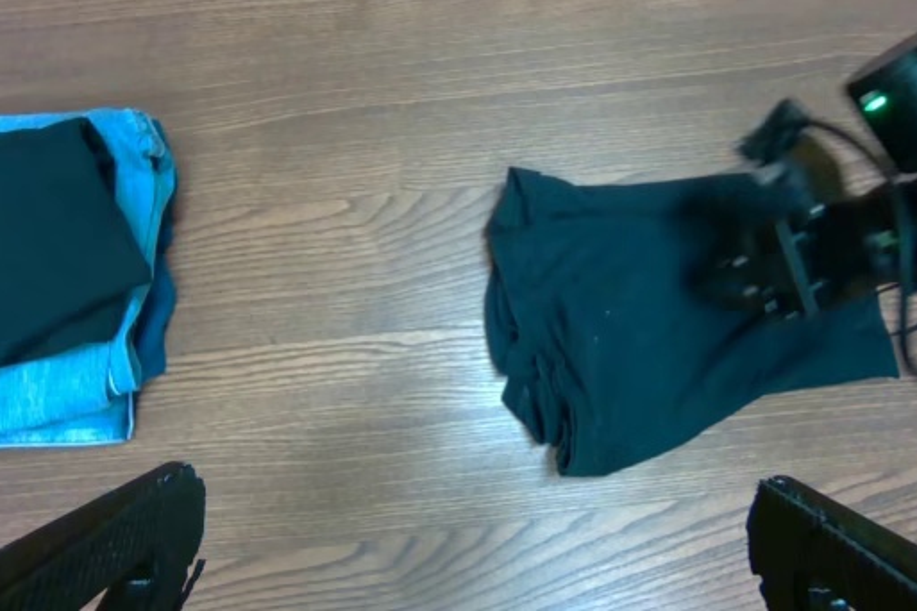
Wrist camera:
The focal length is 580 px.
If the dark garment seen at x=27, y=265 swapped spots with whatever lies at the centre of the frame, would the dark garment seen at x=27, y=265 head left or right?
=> right
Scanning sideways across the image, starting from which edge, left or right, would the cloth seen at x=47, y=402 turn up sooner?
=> left
